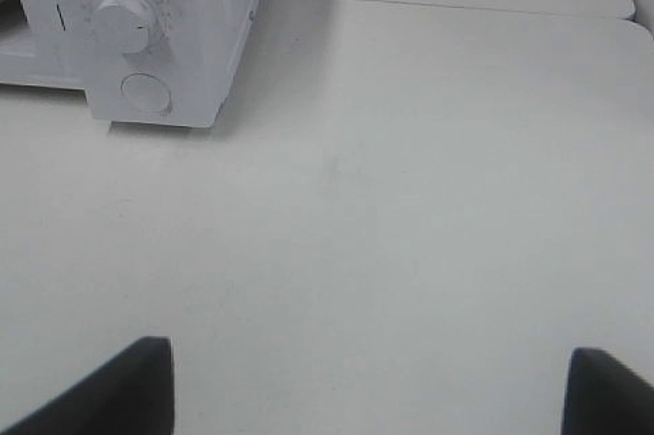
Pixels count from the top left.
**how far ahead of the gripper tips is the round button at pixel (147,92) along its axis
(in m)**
0.394

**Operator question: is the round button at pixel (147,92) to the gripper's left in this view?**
yep

